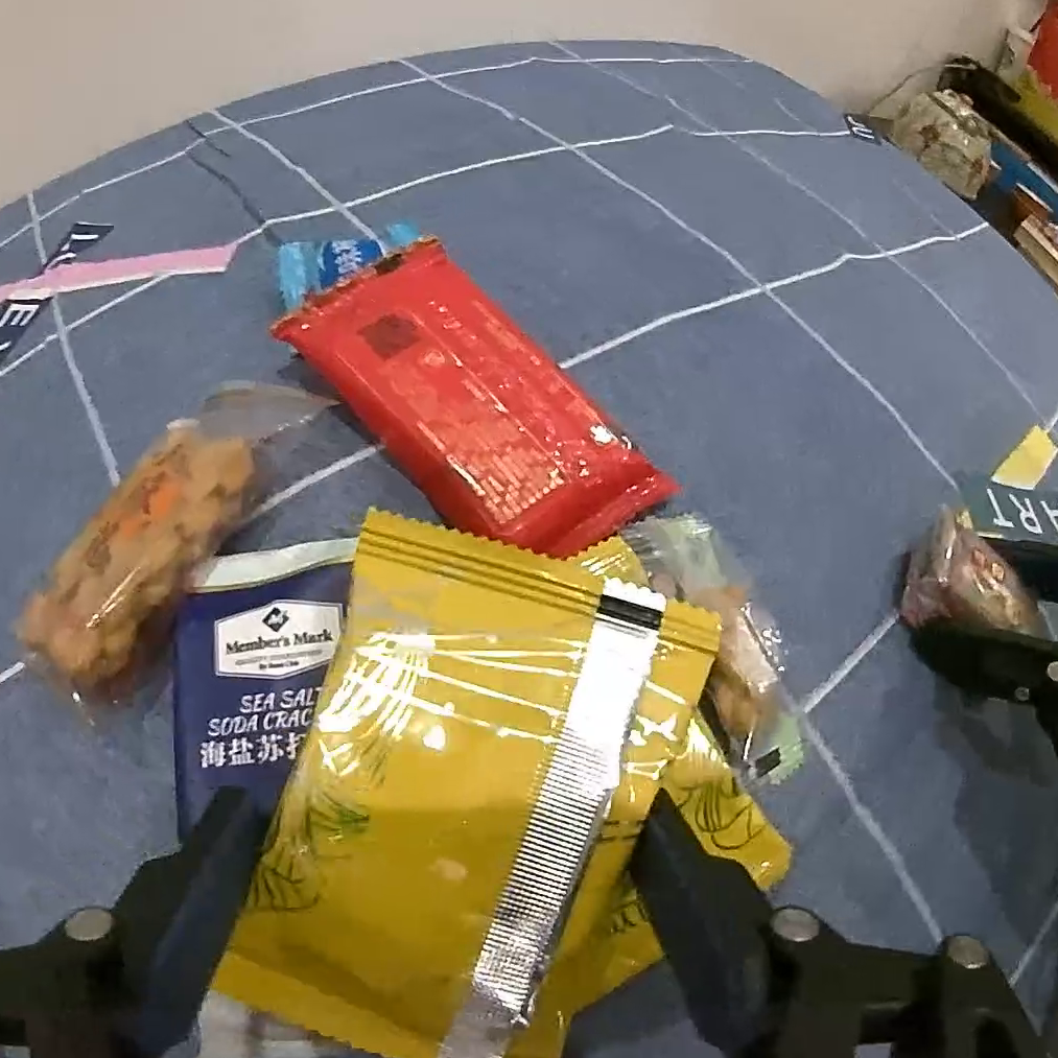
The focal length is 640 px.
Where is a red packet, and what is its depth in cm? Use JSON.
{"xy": [485, 413], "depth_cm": 16.0}
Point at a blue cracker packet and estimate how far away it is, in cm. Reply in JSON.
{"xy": [244, 695], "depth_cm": 13.2}
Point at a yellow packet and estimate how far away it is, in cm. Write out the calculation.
Pixel: (453, 789)
Edges: (302, 751), (624, 857)
Size in pixels = √((624 - 302)² + (857 - 751)²) = 339 px
True size ≈ 5.9 cm
Depth = focal length × true size / size in pixels = 640 × 5.9 / 339 = 11.1 cm
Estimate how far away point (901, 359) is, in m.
0.203
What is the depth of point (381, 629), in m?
0.116
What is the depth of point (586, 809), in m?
0.103
